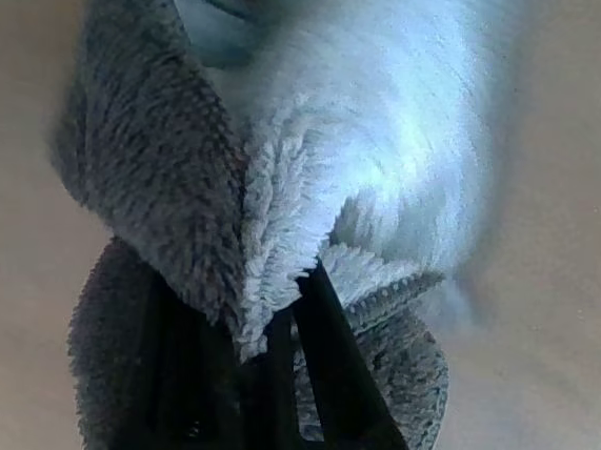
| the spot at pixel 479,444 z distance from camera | 11.4 in |
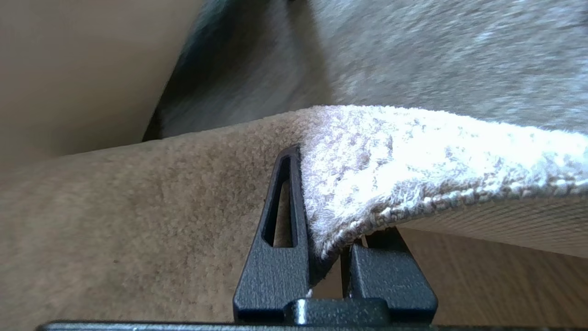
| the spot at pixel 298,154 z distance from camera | 4.9 in |
